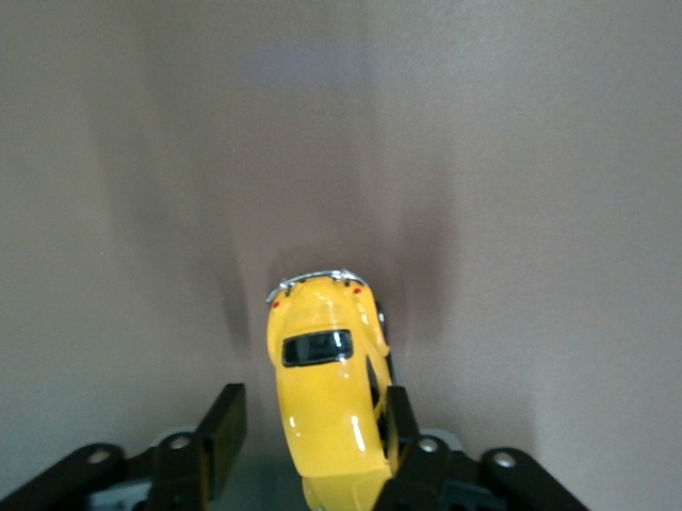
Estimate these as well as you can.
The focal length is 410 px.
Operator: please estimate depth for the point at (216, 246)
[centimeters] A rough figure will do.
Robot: 17 cm
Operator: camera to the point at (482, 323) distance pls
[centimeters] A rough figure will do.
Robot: 17 cm
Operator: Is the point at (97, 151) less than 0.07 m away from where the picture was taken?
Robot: No
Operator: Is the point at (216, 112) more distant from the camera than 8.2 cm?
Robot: Yes
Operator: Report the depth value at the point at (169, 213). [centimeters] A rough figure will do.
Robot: 17 cm
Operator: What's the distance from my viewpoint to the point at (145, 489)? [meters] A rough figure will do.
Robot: 0.10 m
